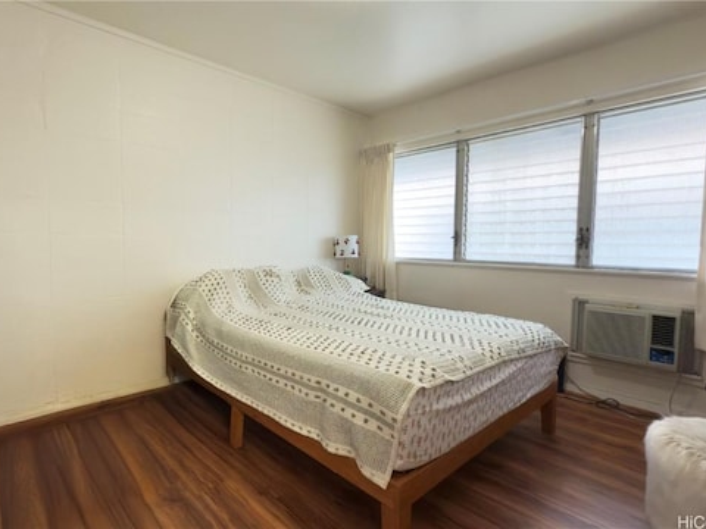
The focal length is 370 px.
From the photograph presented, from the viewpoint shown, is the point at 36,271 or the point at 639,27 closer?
the point at 36,271

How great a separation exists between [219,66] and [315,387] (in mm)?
2638

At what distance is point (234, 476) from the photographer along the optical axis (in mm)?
1707

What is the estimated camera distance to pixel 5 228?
1.88 metres

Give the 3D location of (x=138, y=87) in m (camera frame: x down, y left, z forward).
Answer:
(-1.24, 1.50, 2.41)

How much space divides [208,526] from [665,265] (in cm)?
307

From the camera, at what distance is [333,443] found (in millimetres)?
1443

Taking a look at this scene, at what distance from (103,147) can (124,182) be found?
9.8 inches

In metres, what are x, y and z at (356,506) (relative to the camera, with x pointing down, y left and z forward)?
(1.03, 0.00, 1.58)

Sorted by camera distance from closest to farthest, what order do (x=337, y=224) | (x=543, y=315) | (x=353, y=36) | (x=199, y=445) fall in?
(x=199, y=445) < (x=353, y=36) < (x=543, y=315) < (x=337, y=224)

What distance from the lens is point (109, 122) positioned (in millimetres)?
2274

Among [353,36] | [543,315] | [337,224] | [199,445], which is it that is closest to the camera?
[199,445]

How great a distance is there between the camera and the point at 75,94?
6.95ft

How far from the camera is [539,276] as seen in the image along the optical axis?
312 centimetres

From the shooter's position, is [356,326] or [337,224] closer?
[356,326]

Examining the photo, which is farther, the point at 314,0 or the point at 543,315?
the point at 543,315

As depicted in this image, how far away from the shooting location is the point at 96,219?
2235 millimetres

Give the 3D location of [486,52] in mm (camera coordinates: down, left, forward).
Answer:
(-1545, -940, 2823)

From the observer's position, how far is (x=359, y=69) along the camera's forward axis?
119 inches

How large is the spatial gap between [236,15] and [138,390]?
8.52ft

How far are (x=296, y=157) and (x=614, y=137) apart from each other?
2.48 metres

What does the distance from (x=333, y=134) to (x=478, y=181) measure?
4.99 feet

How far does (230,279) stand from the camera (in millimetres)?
2686
